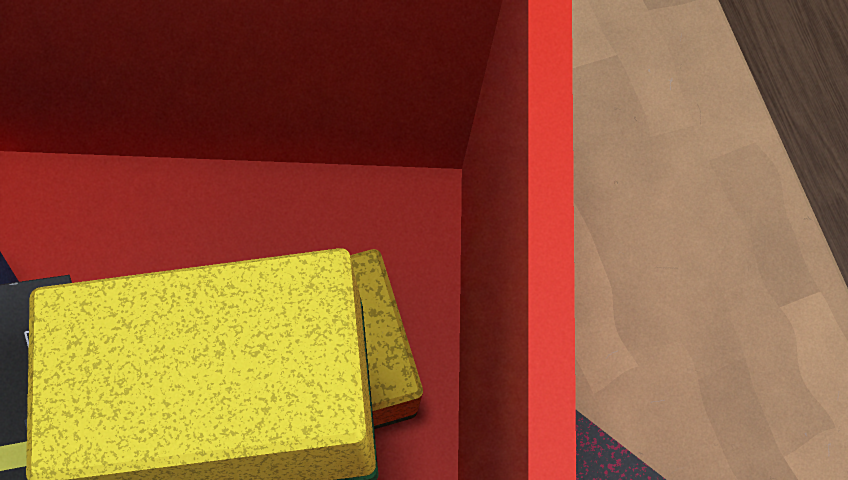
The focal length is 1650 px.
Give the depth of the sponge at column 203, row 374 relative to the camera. 43.7 centimeters.
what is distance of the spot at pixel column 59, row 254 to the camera 63.0 centimeters.
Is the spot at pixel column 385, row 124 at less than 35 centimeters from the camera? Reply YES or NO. NO.
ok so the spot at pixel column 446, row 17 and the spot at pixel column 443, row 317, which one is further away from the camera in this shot The spot at pixel column 443, row 317.
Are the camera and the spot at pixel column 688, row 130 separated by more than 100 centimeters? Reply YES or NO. NO.
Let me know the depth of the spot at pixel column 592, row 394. 62.9 centimeters.
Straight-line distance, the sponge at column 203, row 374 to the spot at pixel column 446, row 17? 14.9 centimeters.
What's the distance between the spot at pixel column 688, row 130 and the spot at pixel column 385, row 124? 13.4 centimeters.
